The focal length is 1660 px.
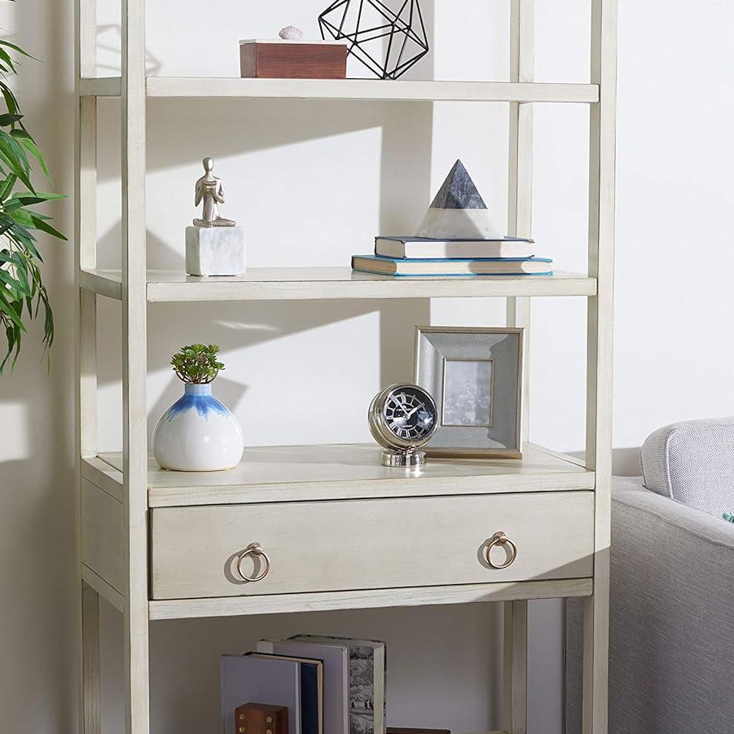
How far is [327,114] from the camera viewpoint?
3022 millimetres

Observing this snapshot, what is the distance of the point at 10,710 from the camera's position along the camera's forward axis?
116 inches

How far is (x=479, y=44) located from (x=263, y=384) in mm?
746

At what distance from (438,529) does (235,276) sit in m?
0.52

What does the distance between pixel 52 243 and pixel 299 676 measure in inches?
34.1

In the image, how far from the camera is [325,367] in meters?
3.06

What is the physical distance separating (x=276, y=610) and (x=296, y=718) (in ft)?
0.90

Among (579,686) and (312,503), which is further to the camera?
(579,686)

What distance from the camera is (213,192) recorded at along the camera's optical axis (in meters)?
2.68

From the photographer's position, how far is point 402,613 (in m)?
3.12

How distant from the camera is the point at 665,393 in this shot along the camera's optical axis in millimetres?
3273

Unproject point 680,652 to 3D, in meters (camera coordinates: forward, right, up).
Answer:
(2.75, 0.52, -0.48)

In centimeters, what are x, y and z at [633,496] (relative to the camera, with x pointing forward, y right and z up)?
(299, 48, -23)

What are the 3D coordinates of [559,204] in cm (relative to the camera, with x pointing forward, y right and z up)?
(315, 37, 31)

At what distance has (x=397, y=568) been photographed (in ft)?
8.69

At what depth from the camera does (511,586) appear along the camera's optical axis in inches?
107

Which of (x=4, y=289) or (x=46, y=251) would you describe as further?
(x=46, y=251)

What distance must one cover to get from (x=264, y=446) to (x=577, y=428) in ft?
2.05

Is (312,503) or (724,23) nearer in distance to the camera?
(312,503)

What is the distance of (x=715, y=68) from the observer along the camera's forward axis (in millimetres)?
3240

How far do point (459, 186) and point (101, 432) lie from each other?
77 cm
